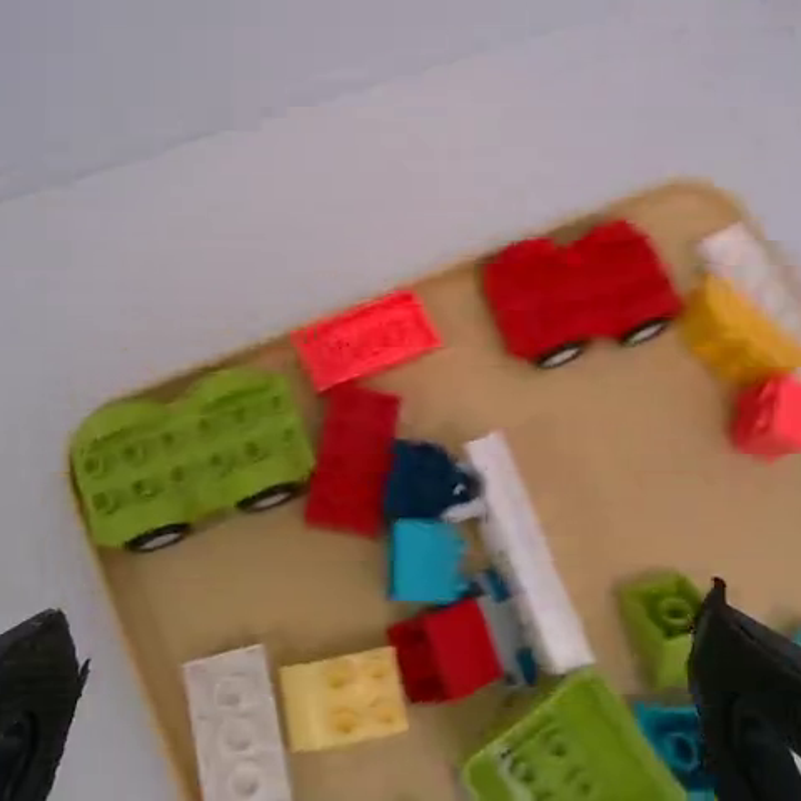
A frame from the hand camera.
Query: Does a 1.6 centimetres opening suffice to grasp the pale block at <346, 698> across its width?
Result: nope
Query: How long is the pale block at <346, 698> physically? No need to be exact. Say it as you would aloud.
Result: five centimetres
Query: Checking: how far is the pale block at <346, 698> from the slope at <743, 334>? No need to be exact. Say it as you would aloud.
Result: twenty-five centimetres
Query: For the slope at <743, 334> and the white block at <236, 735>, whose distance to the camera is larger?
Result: the slope
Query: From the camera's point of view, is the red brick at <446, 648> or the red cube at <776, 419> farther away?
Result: the red cube
